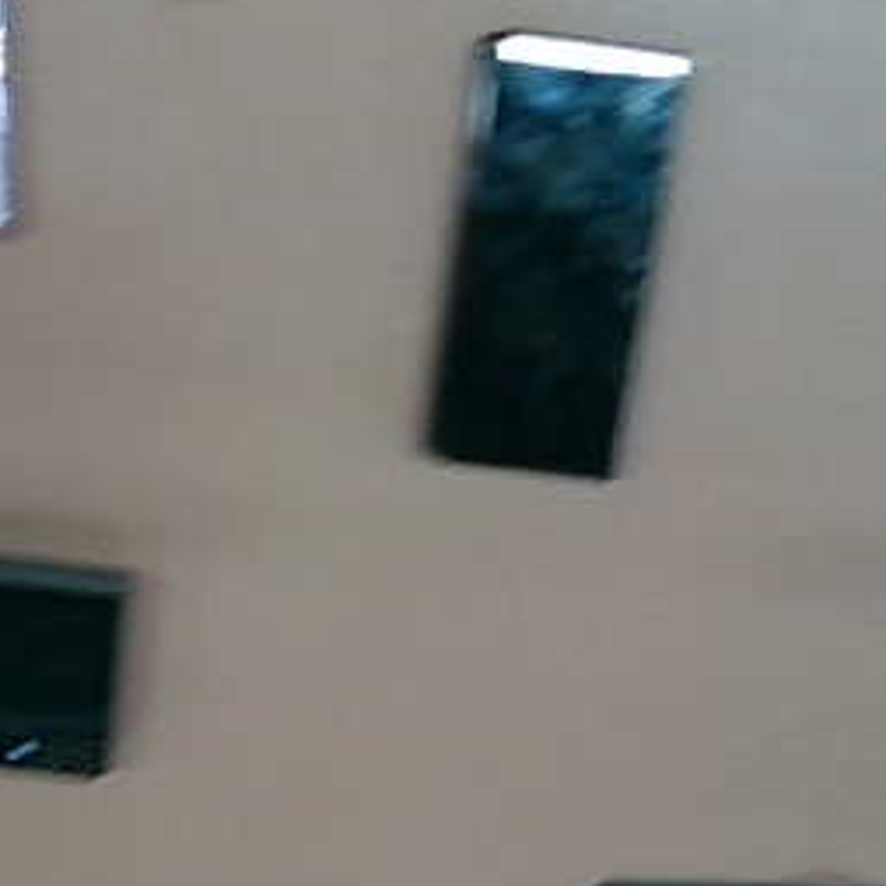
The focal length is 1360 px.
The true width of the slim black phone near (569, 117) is 0.072 m.
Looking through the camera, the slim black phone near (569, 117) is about 0.480 m away.
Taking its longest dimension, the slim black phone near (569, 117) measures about 0.156 m.
